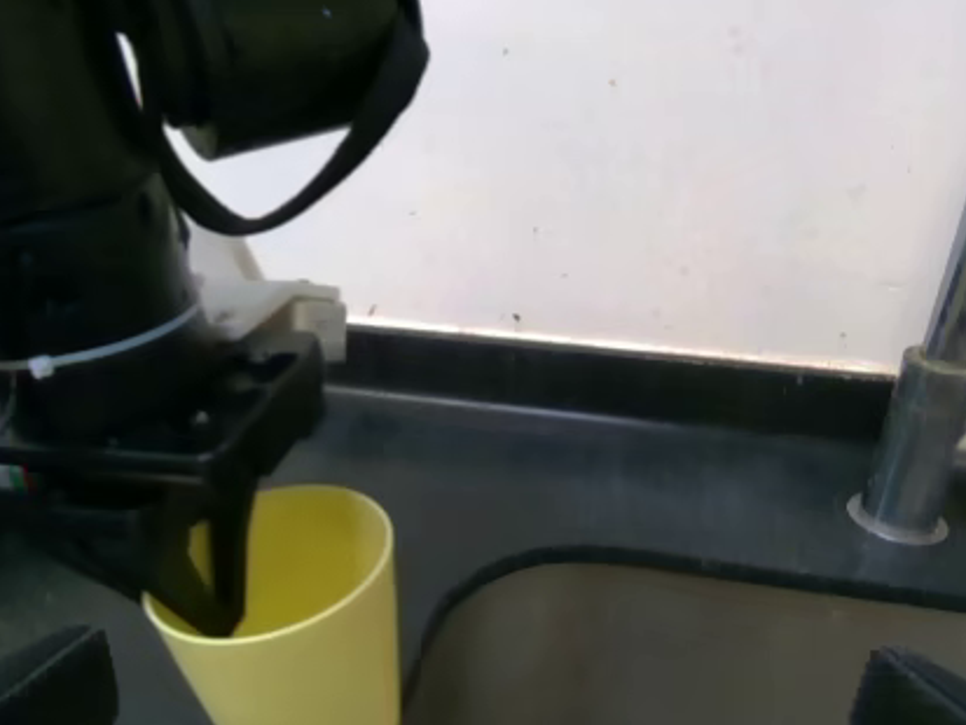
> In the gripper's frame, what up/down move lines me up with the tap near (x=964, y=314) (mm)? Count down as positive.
48
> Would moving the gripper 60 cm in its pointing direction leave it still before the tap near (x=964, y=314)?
no
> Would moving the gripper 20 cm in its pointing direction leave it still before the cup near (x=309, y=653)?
no
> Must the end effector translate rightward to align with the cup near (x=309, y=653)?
no
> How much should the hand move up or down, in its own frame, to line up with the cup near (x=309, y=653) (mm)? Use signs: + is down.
89
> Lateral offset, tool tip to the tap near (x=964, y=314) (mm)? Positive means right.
205
